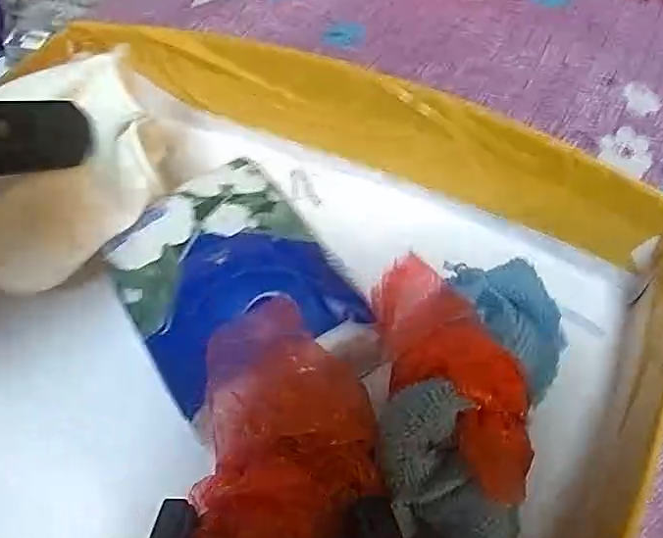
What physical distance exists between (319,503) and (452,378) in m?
0.04

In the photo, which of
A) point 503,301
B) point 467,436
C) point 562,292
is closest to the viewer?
point 467,436

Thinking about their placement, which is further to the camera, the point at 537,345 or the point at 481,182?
the point at 481,182

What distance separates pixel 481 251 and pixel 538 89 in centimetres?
9.5

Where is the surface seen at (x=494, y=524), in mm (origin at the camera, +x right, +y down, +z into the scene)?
(35, 52, 115)

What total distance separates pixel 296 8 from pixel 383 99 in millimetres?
123

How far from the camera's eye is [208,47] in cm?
18.8

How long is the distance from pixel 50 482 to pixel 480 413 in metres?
0.11

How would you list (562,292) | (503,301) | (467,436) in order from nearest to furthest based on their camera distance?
1. (467,436)
2. (503,301)
3. (562,292)

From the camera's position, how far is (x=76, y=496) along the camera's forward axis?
137 millimetres

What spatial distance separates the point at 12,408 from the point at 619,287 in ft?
0.59

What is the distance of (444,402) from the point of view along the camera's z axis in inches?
4.73

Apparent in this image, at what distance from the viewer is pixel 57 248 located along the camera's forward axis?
6.16 inches

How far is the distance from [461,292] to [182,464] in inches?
3.14

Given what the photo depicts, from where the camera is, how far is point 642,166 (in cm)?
20.4

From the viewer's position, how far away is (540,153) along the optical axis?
157 mm

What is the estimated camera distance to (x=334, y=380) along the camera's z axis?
0.12 m

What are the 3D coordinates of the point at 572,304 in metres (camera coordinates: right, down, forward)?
(0.070, 0.008, 0.165)

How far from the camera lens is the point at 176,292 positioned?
0.14 m

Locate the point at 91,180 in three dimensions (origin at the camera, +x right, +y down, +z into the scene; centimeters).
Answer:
(-6.5, -2.6, 15.5)

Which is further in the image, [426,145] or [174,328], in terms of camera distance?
[426,145]

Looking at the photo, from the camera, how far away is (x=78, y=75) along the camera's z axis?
16.0 cm

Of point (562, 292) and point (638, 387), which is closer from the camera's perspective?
point (638, 387)
